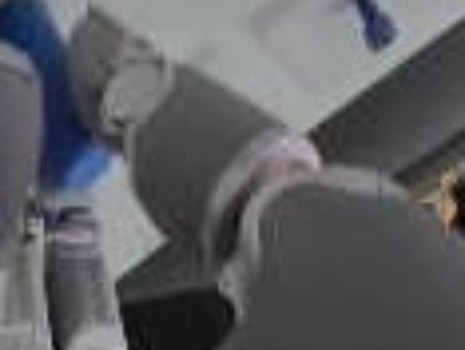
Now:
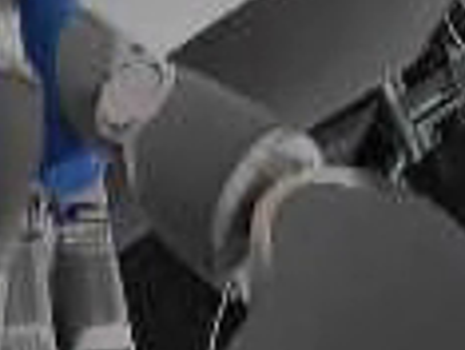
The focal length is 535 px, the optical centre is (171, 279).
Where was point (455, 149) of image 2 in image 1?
out of view
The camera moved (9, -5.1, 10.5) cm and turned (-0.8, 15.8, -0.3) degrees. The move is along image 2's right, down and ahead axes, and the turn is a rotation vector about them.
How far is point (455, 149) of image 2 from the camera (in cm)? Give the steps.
In image 1: out of view, so can't triangulate
Depth by eye ~ 105.9 cm
